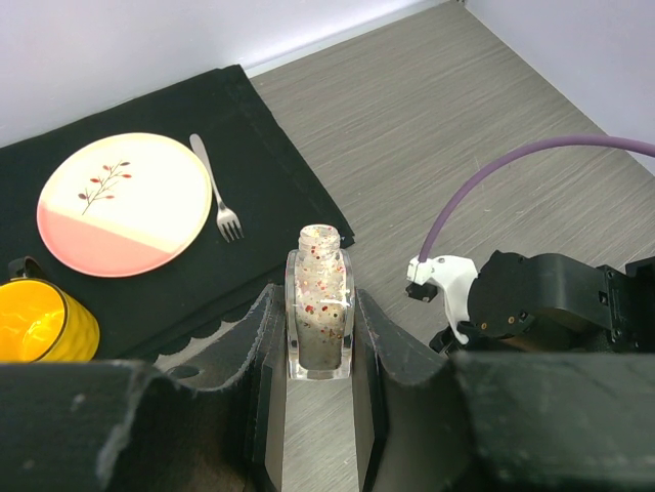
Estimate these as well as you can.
which one is more distant pixel (239, 412) or pixel (112, 416)
=> pixel (239, 412)
Give me the difference in range between pixel (137, 145) and pixel (514, 472), the first being farther.
=> 51.4 centimetres
In this picture, how far from the camera is pixel (168, 252)?
=> 47.9 centimetres
Which lies at the greater depth: pixel (635, 222) or pixel (568, 305)?
=> pixel (635, 222)
Give an estimate of the distance between pixel (239, 412) and pixel (568, 305).
=> 21.6 centimetres
Can you estimate how far pixel (168, 252) is from pixel (112, 416)?
=> 48.0 centimetres
